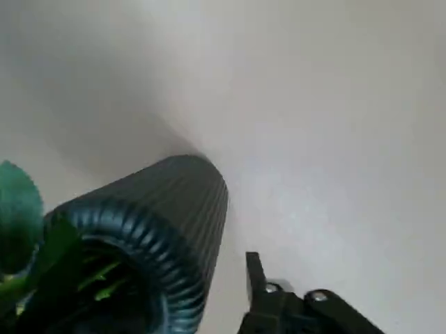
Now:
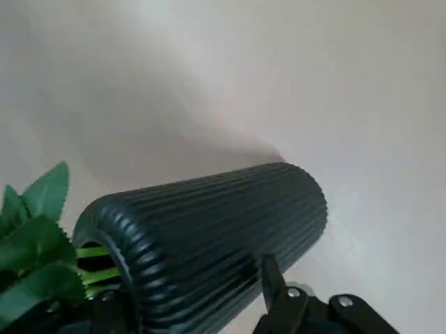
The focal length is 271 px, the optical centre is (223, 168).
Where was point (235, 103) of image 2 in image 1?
[236, 92]
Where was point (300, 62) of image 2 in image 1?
[305, 59]
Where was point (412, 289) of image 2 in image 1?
[379, 283]
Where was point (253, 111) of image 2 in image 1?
[253, 103]
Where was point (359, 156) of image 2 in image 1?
[348, 157]
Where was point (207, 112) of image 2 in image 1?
[207, 98]
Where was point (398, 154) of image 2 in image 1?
[383, 158]
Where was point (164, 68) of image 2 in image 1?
[166, 47]
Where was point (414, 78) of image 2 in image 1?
[406, 89]
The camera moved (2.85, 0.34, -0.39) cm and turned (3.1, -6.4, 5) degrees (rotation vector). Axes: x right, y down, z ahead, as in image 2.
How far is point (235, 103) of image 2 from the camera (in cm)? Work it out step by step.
In image 1: (236, 92)
Lens distortion: small
With the camera's turn undone = (236, 92) rotated by (-3.1, 6.4, -5) degrees = (260, 105)
Shift in x = 260 - 235 = 25 px
Pixels from centre = 260 - 223 = 37 px
Depth = (focal length × move right - pixels from centre × move ahead) / shift = (271 × 2.85 - 37 × (-0.39)) / 25 = (772.35 - (-14.43)) / 25 = 786.78 / 25 = 31.5 cm
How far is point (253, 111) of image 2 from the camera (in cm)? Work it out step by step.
In image 1: (253, 103)
Lens distortion: small
With the camera's turn undone = (253, 103) rotated by (-3.1, 6.4, -5) degrees = (278, 114)
Shift in x = 278 - 253 = 25 px
Pixels from centre = 278 - 223 = 55 px
Depth = (focal length × move right - pixels from centre × move ahead) / shift = (271 × 2.85 - 55 × (-0.39)) / 25 = (772.35 - (-21.45)) / 25 = 793.8 / 25 = 31.8 cm
